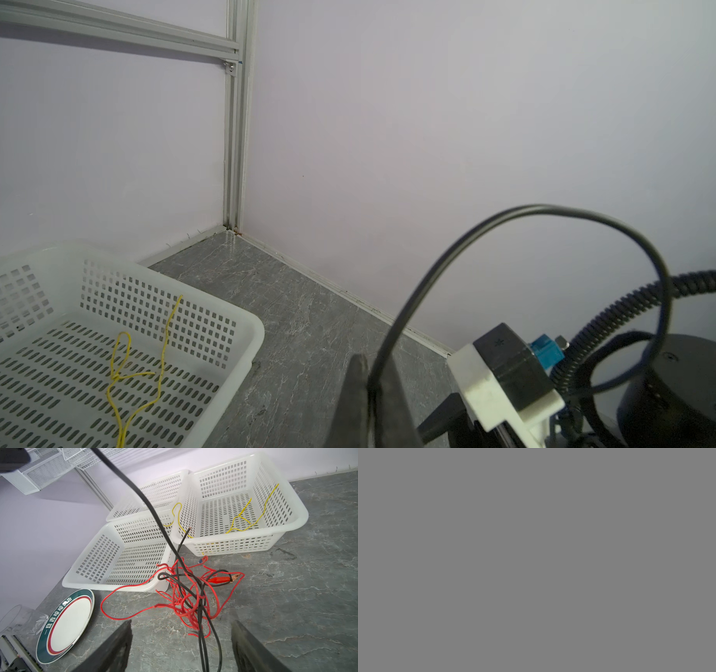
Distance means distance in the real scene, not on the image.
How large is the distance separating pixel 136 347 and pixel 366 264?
42.5 cm

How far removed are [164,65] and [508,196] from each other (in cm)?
63.7

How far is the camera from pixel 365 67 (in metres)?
0.481

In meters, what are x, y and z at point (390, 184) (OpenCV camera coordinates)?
(0.069, -0.076, 0.537)

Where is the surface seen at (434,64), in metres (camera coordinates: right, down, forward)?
(0.131, -0.254, 0.438)

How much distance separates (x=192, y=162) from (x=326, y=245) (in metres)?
0.342

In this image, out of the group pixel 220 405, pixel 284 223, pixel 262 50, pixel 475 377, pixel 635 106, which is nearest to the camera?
pixel 475 377

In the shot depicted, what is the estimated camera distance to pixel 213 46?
19.23 inches

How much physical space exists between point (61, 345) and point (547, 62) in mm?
797

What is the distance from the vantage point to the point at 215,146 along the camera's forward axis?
614 mm

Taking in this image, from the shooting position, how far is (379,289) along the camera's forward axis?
25.05 inches

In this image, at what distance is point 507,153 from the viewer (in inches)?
17.34

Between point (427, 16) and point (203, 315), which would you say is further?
point (427, 16)

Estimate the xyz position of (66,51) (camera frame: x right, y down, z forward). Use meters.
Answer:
(-0.382, -0.211, 0.351)

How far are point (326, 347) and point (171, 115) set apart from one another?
0.499 m

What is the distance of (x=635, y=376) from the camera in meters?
0.148

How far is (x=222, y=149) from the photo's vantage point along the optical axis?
0.634 m

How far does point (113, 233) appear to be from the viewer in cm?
49.3

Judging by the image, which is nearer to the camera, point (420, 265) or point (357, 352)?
point (357, 352)

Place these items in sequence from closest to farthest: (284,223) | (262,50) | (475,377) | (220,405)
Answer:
1. (475,377)
2. (220,405)
3. (262,50)
4. (284,223)

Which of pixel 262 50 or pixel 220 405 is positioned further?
pixel 262 50

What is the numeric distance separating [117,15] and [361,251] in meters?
0.533

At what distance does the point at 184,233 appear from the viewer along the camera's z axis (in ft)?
2.080
